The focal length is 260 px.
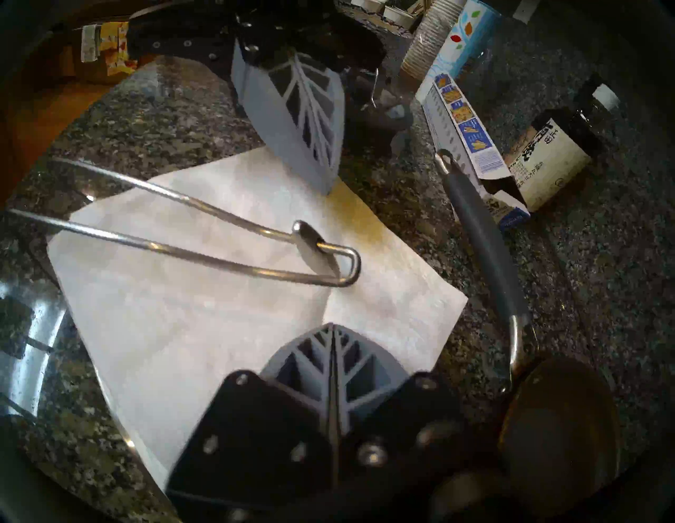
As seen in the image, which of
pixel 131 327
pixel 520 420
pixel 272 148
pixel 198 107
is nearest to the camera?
pixel 131 327

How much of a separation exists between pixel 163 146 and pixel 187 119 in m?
0.05

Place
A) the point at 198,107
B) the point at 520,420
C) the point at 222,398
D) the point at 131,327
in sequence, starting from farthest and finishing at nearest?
the point at 198,107
the point at 520,420
the point at 131,327
the point at 222,398

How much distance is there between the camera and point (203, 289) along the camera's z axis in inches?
4.38

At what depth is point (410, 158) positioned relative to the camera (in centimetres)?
33.0

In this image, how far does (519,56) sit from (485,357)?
0.60 metres

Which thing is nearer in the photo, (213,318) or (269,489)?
(269,489)

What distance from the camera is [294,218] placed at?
15.2 cm

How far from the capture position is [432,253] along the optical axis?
0.24 meters

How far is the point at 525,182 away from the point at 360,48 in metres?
0.26

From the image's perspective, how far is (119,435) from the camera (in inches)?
3.97

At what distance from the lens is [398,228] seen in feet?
0.81

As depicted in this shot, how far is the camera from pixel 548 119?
0.27 m

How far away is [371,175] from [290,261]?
7.23 inches

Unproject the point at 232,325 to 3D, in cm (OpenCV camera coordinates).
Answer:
(-4.2, 2.8, 10.5)

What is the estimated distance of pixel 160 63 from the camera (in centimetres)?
28.8

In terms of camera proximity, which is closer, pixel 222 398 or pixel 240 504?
pixel 240 504

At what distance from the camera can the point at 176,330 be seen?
0.321ft

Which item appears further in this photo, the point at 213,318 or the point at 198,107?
the point at 198,107

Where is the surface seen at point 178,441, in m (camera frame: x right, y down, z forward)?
(-0.052, 0.062, 0.075)

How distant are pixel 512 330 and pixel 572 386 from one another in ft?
0.32

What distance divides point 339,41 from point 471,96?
0.64 meters

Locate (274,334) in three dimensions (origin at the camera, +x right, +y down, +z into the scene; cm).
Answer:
(-2.5, 3.2, 10.9)
